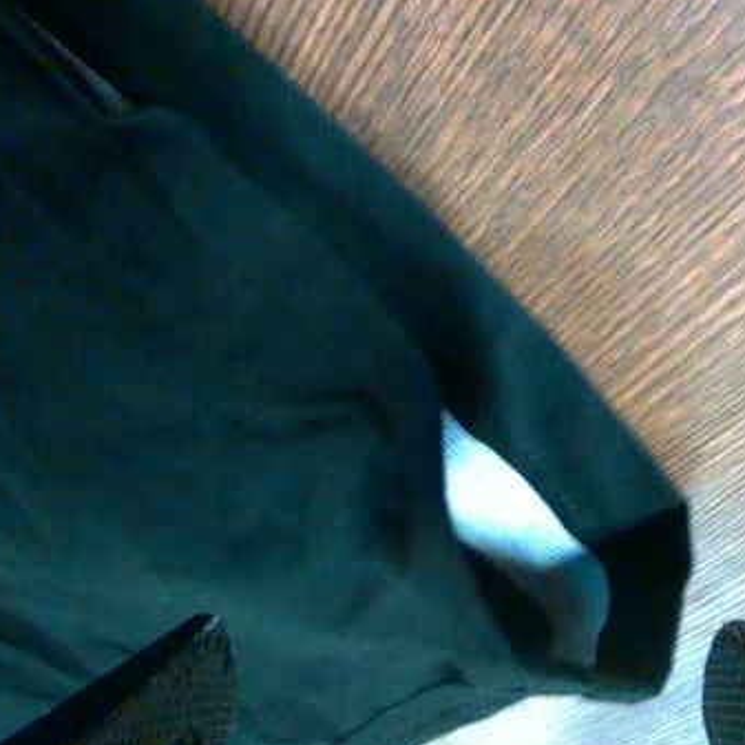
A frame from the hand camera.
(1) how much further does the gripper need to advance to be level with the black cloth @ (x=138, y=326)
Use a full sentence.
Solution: The approach-axis offset between the TCP and the black cloth @ (x=138, y=326) is 7.4 cm.
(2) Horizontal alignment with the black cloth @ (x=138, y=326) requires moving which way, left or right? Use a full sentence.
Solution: Compared with the jaws, the black cloth @ (x=138, y=326) is off to the left.
